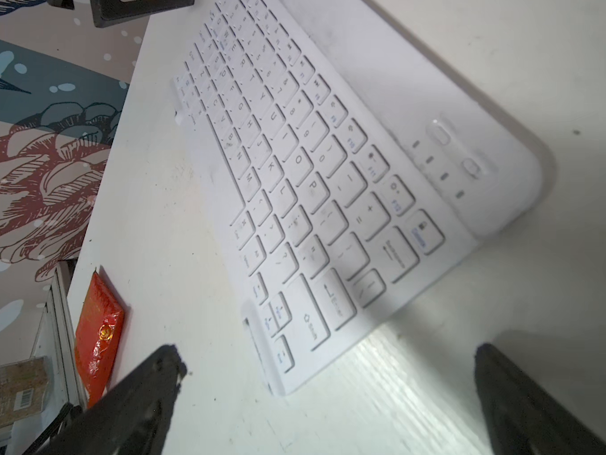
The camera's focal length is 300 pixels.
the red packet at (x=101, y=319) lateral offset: 8.3 inches to the left
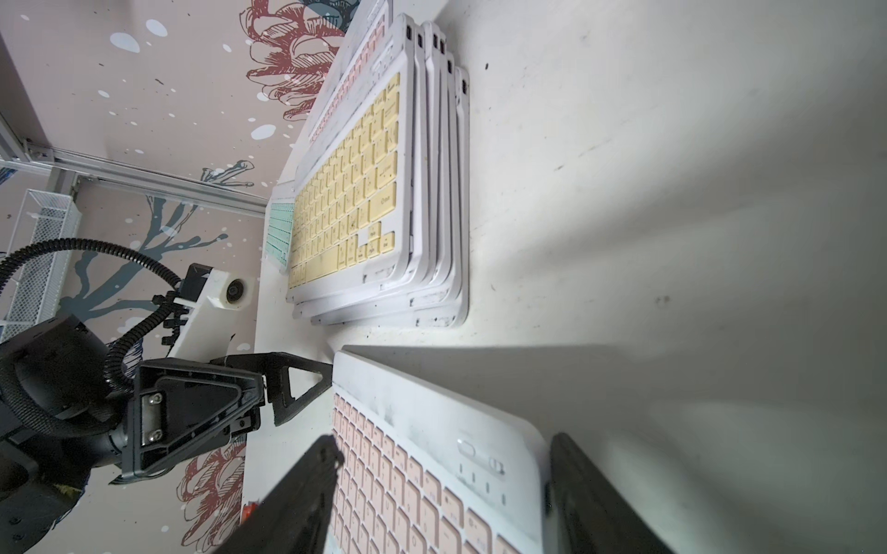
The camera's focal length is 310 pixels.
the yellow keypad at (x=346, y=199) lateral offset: 2.8 inches to the left
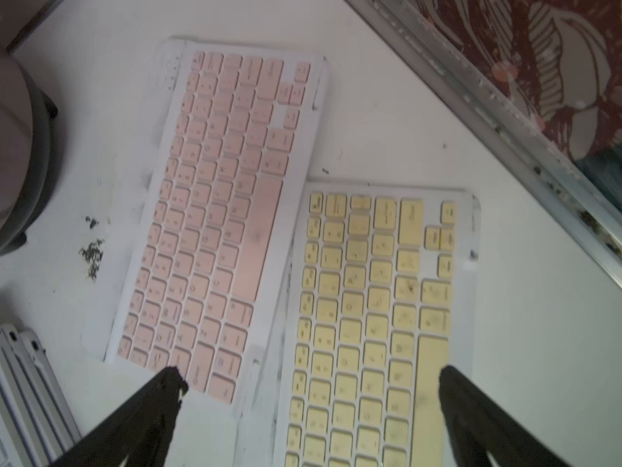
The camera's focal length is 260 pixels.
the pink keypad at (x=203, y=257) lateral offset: 3.3 inches to the left
